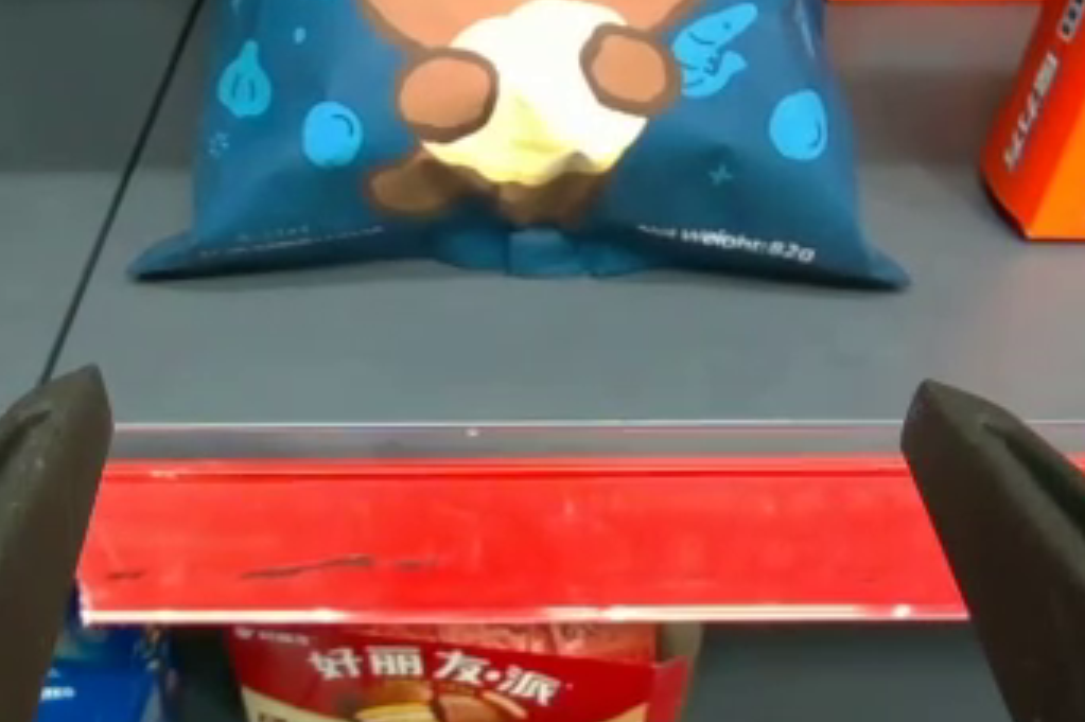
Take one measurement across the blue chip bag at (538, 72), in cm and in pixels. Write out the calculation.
Actual size ≈ 15.2 cm
Opposite edges: (211, 68), (831, 76)
Apparent size = √((831 − 211)² + (76 − 68)²) = 620 px
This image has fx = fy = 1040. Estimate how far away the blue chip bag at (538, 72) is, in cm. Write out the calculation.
Depth = focal length × actual size / apparent size = 1040 × 15.2 / 620 = 25.5 cm
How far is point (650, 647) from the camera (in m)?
0.546
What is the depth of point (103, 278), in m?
0.290
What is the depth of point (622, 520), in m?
0.245
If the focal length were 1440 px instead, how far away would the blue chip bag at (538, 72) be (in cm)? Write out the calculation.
Depth = focal length × actual size / apparent size = 1440 × 15.2 / 620 = 35.3 cm
